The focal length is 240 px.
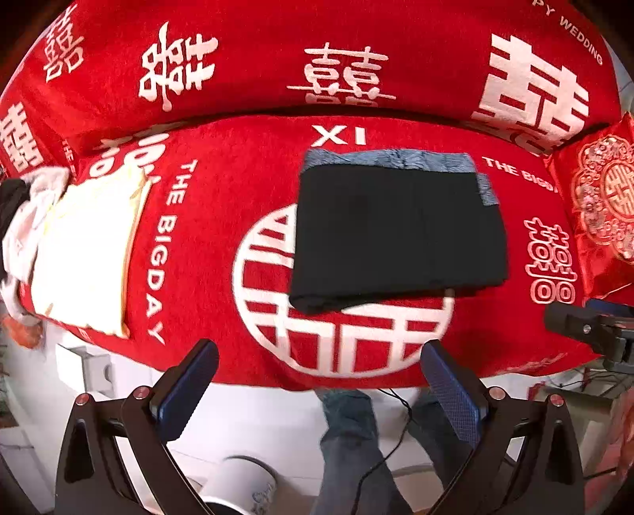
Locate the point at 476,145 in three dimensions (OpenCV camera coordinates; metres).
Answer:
(0.331, -0.257, 0.389)

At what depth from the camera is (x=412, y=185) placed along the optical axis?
0.912 ft

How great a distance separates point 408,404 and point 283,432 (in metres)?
0.439

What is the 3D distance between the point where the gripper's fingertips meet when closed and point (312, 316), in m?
0.196

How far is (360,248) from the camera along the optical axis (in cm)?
26.9

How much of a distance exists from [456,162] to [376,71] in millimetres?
229

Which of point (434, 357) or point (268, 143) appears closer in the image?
point (434, 357)

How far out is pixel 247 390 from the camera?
73.2 cm

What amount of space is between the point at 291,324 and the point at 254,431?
0.642m

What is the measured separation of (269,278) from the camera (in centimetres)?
34.1

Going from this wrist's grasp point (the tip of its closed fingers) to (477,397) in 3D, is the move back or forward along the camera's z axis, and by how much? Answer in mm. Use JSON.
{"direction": "back", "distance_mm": 67}

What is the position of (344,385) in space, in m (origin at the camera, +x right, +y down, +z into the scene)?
(0.039, 0.178, 0.341)

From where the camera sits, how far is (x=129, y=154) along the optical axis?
41.5 centimetres

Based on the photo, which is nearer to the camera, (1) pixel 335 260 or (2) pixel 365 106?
(1) pixel 335 260

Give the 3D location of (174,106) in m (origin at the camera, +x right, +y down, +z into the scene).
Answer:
(-0.294, -0.329, 0.351)

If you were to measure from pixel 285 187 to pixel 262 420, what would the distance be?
742 mm

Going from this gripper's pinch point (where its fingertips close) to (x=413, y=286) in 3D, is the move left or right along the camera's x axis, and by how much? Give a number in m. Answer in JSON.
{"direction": "right", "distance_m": 0.104}

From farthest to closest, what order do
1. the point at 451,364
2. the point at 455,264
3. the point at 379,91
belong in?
the point at 379,91, the point at 455,264, the point at 451,364

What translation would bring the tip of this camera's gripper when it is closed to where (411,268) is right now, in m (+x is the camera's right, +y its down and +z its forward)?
(0.103, -0.035, 0.127)

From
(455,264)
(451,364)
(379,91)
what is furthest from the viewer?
(379,91)

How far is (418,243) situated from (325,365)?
0.204 meters

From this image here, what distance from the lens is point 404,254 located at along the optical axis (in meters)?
0.262

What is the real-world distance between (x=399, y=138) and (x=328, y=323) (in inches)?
13.78

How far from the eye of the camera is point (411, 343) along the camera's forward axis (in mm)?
306

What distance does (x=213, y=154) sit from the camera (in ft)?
1.286

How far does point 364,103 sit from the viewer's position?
1.236 ft

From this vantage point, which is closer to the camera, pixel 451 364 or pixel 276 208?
pixel 451 364
